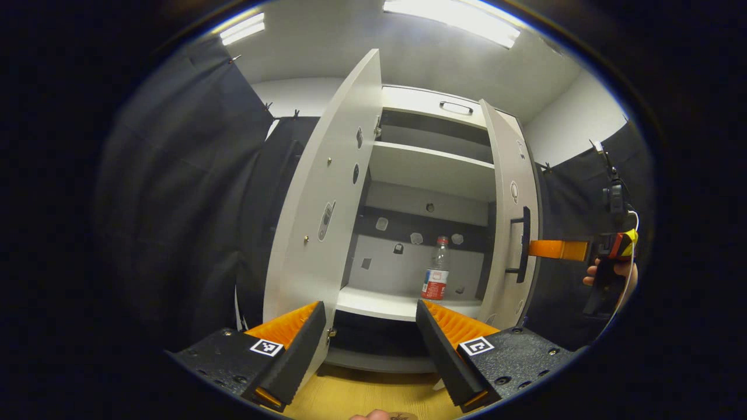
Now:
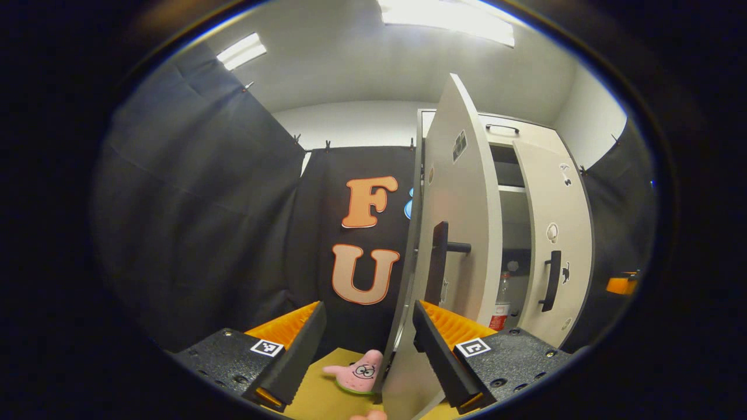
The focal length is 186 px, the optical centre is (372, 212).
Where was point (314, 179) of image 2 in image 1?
[277, 144]
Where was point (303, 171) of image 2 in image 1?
[268, 135]
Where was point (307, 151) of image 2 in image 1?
[275, 119]
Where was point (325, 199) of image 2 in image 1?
[284, 164]
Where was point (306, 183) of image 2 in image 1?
[269, 147]
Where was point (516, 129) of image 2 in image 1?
[470, 109]
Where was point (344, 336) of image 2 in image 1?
hidden
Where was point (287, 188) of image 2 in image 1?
[250, 150]
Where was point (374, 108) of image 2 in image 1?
hidden
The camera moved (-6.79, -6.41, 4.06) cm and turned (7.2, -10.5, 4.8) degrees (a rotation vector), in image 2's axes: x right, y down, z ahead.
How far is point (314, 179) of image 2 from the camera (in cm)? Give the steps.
In image 1: (277, 144)
Lens distortion: too large to triangulate
Estimated depth: about 100.1 cm
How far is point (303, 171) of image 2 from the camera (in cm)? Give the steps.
In image 1: (268, 135)
Lens distortion: too large to triangulate
Estimated depth: about 105.2 cm
